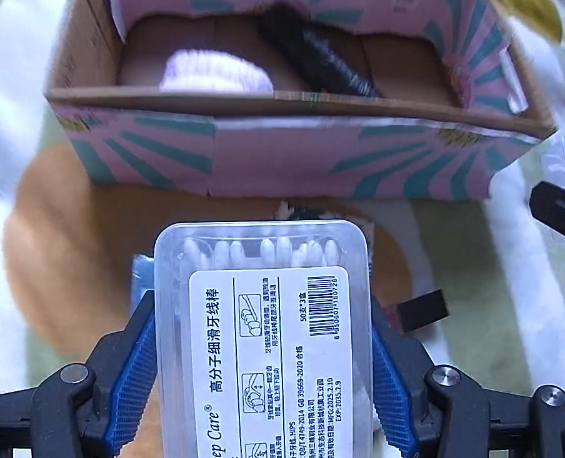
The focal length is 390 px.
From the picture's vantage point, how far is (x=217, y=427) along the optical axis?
0.300 ft

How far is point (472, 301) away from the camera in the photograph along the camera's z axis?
267mm

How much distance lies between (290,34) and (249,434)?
301 millimetres

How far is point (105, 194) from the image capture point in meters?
0.24

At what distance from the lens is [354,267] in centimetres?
10.7

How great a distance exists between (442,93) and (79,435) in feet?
1.13

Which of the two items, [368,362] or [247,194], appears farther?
[247,194]

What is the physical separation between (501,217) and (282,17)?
25.9cm

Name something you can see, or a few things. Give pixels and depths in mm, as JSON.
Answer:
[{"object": "white Deep Care label", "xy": [269, 372], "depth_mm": 95}, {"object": "black roll", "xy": [315, 57], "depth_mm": 293}]

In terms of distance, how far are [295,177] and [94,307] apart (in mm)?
152

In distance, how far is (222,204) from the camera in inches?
10.16

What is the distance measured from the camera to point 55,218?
0.745 feet

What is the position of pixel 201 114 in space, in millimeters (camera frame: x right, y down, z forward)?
(-39, -56, 178)

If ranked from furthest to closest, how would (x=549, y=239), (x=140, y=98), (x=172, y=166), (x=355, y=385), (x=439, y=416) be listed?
(x=549, y=239) → (x=172, y=166) → (x=140, y=98) → (x=355, y=385) → (x=439, y=416)

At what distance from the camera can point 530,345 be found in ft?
0.86

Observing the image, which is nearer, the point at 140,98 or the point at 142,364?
the point at 142,364

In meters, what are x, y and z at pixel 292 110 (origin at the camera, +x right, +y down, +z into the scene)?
(0.005, -0.058, 0.181)

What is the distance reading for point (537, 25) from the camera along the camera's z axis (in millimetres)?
398
